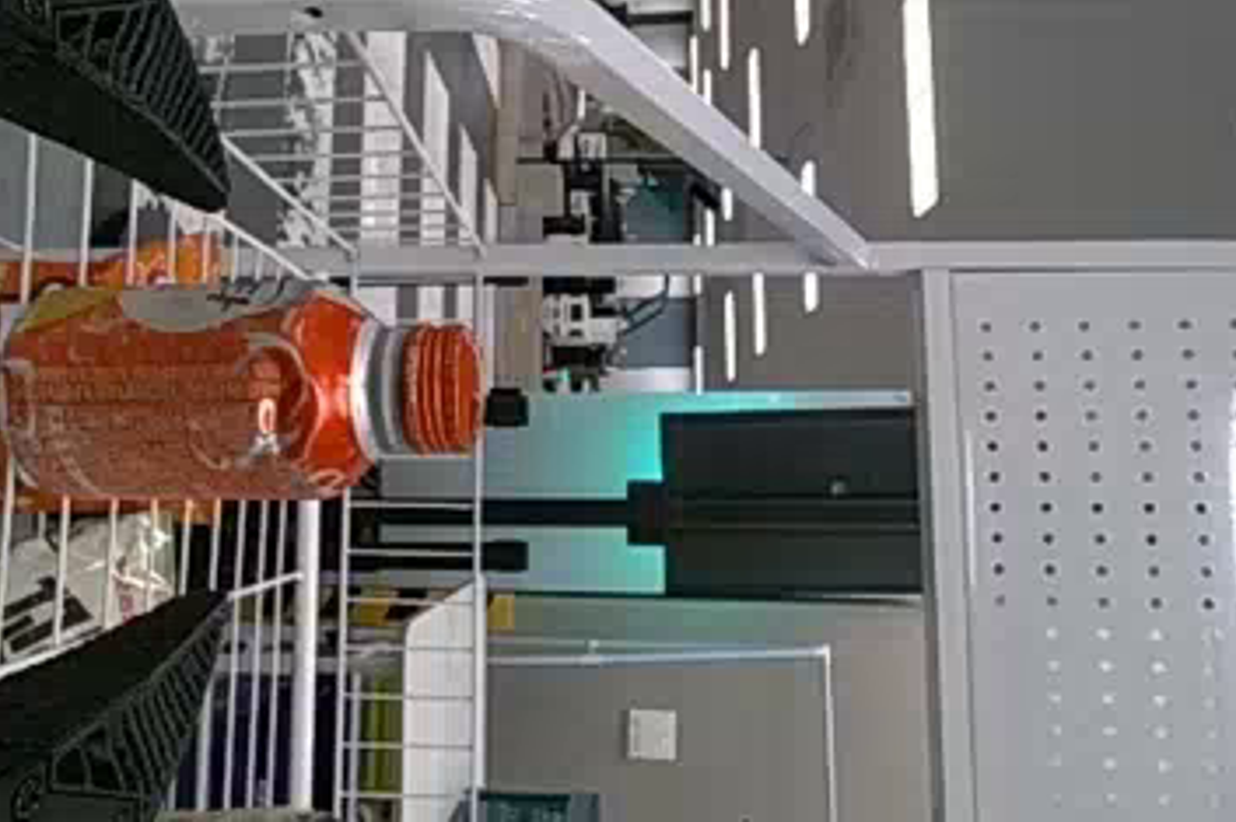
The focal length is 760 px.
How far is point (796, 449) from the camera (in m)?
1.329
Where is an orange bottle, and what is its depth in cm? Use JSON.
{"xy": [225, 393], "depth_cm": 19.8}
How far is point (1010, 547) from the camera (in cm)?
39.5
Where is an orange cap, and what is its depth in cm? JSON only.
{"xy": [442, 365], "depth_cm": 21.0}
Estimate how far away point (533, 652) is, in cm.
203.3
